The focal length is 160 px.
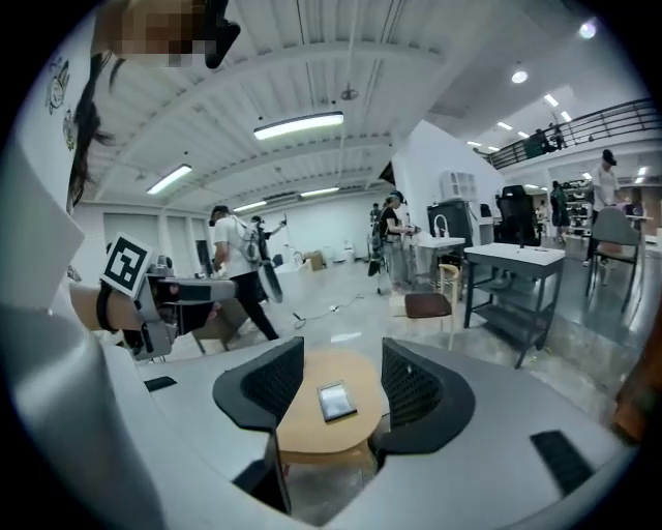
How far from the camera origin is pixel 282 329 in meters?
1.878

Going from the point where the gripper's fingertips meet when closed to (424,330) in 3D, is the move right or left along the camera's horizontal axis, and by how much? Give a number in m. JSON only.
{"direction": "right", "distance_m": 0.868}

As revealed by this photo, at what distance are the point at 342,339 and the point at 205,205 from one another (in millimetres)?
5528

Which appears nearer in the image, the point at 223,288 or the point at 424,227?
the point at 223,288

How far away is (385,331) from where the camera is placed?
4.983 ft

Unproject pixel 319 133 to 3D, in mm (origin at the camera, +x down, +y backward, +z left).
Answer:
(-2319, -2265, 354)

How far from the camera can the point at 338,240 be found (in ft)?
17.018

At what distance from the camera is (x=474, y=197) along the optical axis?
2948 millimetres

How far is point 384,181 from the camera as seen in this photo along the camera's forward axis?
4.755 metres

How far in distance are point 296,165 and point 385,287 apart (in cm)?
341.8

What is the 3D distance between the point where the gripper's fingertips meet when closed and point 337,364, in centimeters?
68.9

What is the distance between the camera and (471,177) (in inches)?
114.06

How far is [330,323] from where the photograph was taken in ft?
6.195

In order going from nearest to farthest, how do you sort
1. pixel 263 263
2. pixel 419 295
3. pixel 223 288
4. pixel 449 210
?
pixel 223 288 → pixel 419 295 → pixel 263 263 → pixel 449 210

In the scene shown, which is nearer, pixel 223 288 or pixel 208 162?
pixel 223 288

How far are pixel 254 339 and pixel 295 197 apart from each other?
432.4cm

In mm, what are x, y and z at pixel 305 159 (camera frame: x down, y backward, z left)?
(-2411, -3171, 773)

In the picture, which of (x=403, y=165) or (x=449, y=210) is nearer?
(x=449, y=210)

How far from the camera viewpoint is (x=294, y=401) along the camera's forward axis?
477 mm

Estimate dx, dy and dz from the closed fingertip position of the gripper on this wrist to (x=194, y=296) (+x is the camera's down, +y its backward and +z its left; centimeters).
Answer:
(-1.2, -4.8, 17.6)

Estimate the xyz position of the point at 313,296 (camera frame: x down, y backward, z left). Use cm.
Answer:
(62.2, -293.5, 48.2)

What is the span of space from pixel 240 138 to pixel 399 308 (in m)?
3.483

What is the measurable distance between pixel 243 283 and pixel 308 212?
4.054m

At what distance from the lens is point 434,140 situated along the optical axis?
9.362ft

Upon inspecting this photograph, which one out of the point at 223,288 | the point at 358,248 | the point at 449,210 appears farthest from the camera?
the point at 358,248

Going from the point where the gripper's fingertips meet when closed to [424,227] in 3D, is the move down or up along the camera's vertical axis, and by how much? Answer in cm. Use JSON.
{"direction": "up", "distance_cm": 67.7}

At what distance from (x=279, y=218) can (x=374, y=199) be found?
3.310 metres
